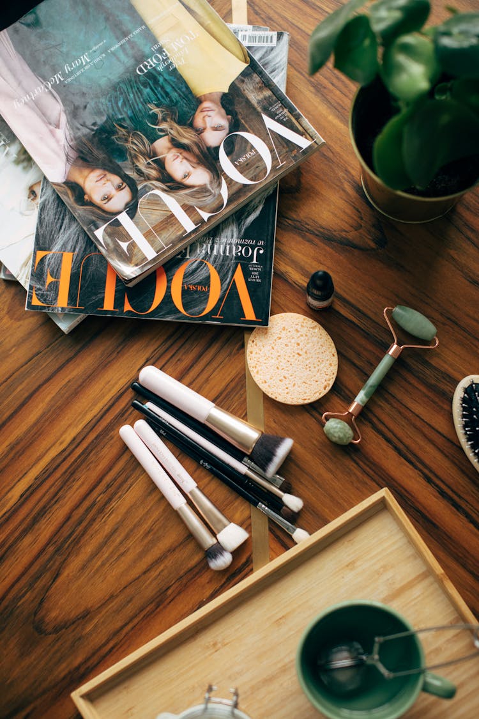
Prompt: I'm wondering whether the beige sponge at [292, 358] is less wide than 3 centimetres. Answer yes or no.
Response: no

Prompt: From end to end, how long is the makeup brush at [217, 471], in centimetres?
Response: It's 19.4 centimetres long.

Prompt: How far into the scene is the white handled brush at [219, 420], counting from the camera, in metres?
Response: 0.636 metres from the camera.

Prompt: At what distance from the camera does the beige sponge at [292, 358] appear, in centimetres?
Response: I'd say 64.7 centimetres.

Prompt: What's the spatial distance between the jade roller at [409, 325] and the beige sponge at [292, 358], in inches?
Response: It comes to 4.2 inches.

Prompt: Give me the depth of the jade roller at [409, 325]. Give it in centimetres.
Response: Around 62.9 centimetres.

